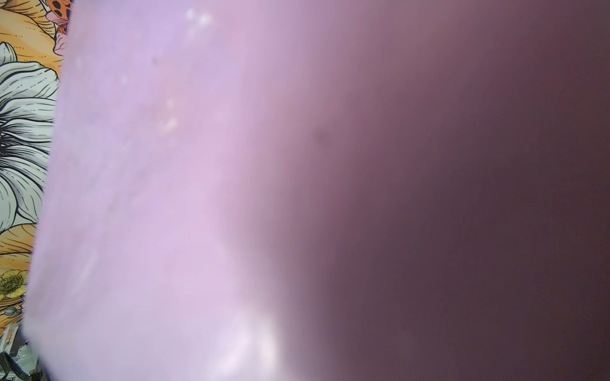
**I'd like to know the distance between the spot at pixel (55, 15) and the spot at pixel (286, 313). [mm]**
about 730 millimetres

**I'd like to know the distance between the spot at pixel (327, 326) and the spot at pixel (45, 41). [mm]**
about 722 millimetres

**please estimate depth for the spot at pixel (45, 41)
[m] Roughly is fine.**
about 0.43 metres

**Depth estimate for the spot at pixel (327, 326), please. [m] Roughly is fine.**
about 0.03 metres

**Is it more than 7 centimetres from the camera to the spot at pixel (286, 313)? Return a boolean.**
false

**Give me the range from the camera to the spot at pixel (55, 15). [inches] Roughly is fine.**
about 17 inches

